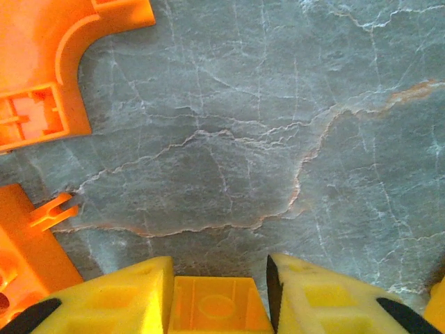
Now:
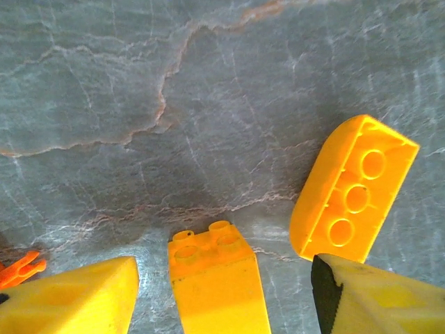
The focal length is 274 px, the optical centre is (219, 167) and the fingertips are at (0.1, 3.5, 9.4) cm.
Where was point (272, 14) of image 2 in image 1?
[420, 98]
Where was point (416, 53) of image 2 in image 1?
out of view
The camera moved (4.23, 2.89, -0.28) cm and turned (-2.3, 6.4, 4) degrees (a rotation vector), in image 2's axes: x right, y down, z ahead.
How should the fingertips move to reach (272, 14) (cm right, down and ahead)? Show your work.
In image 1: (420, 98)
Lens distortion: small
Without the rotation = (420, 98) rotated by (2.3, -6.4, -4) degrees = (373, 79)
Disparity in x = 373 - 272 = 101 px
Pixels from centre = 373 - 219 = 154 px
Depth = (focal length × move right - pixels from centre × move ahead) / disparity = (274 × 4.23 - 154 × (-0.28)) / 101 = (1159.02 - (-43.12)) / 101 = 1202.14 / 101 = 11.9 cm
Right of the camera = (x - centre x) × depth / focal length = (272 - 219) × 11.9 / 274 = 2.3 cm
Down from the camera = (y - centre y) × depth / focal length = (14 - 167) × 11.9 / 274 = -6.6 cm
Offset = (right, down, depth) - fingertips = (2.3, -6.6, 11.9) - (0.1, 3.5, 9.4) = (2.2, -10.1, 2.5) cm
If I closed now, would that point be between the fingertips? no
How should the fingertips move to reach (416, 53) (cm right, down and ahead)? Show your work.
In image 1: out of view, so can't triangulate
Depth by eye ≈ 13.5 cm
Right of the camera ≈ 9.9 cm
Down from the camera ≈ -5.7 cm
Offset = (right, down, depth) - fingertips = (9.9, -5.7, 13.5) - (0.1, 3.5, 9.4) = (9.8, -9.2, 4.1) cm
If I closed now, would that point be between the fingertips? no
